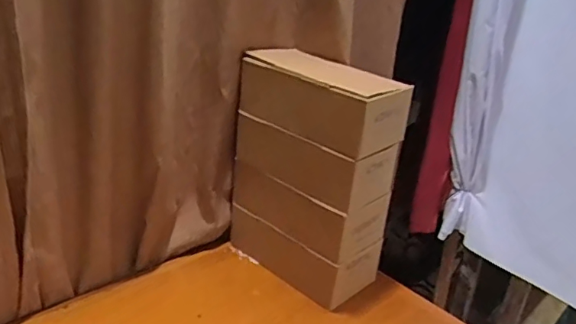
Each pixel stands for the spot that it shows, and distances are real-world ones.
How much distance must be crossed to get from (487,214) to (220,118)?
623 millimetres

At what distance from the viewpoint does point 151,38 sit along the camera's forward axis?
75.4 cm

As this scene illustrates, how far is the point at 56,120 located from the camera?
741 mm

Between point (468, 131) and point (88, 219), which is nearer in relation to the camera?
point (88, 219)

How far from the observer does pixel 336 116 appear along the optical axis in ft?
2.521

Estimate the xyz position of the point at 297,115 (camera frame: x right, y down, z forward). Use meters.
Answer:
(0.015, -0.073, 0.834)

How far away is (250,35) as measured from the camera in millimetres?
889

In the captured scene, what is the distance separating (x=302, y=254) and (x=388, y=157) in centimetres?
22.7

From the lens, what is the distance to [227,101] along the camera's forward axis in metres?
0.905

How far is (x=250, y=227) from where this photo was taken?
1.001 metres

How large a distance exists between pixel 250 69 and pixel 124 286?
0.434 metres

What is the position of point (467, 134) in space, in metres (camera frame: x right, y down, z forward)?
(0.371, -0.056, 1.093)

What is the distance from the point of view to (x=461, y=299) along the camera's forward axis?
1.685 metres

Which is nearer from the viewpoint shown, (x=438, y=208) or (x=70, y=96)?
(x=70, y=96)

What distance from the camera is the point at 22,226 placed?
71.9cm

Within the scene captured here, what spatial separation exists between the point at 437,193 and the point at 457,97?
35.0 cm

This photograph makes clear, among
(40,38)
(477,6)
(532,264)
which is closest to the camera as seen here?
(40,38)

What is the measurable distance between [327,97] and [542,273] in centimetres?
63.8

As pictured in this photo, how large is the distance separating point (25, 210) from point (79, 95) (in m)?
0.173

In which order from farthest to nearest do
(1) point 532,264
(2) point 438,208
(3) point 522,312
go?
(3) point 522,312, (2) point 438,208, (1) point 532,264

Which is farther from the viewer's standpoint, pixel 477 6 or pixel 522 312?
pixel 522 312

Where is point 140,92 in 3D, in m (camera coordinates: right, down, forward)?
(-0.219, -0.103, 0.784)

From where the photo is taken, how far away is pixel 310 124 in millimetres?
819
